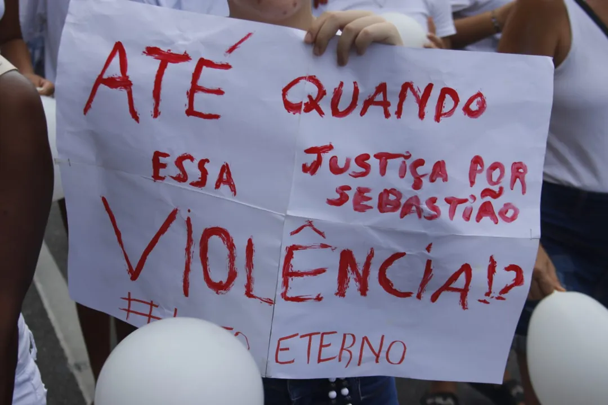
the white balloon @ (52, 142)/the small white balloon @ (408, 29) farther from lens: The white balloon.
